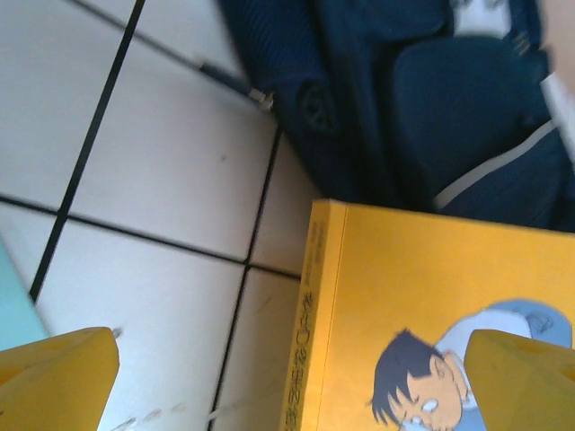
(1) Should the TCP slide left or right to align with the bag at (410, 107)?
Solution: From what I can see, right.
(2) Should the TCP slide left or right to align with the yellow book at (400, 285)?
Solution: From what I can see, right.
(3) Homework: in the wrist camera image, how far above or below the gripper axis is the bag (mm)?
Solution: It's 35 mm up.
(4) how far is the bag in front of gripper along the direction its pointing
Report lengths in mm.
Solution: The bag: 164 mm.
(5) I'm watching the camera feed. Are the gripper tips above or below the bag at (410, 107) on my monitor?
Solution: In the picture, the gripper tips are below the bag at (410, 107).
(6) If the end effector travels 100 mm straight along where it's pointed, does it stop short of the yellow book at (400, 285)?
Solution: No
